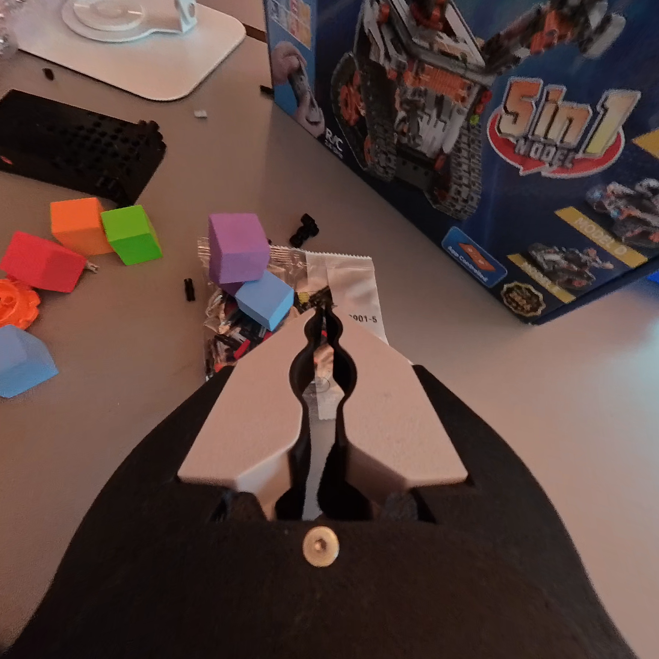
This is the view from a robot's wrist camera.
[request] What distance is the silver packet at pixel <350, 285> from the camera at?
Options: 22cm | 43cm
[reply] 22cm
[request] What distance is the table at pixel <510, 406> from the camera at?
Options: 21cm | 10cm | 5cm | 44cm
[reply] 21cm
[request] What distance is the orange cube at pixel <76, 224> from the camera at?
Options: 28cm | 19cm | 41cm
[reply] 19cm
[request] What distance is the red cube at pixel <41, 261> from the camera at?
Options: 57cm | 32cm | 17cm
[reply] 17cm
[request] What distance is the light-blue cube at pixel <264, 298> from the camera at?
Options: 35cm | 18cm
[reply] 18cm
